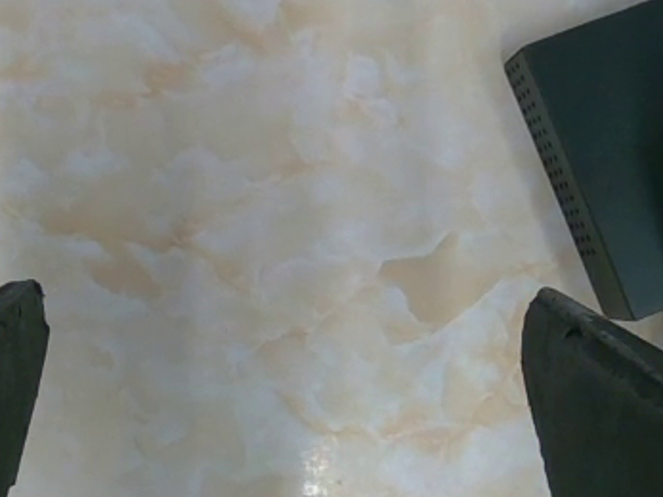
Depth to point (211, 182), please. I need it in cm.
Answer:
29.6 cm from the camera.
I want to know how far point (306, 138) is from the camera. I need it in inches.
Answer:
The camera is 11.8 in from point (306, 138).
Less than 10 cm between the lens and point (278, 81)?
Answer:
No
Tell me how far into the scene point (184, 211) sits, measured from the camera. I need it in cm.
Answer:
29.5 cm.
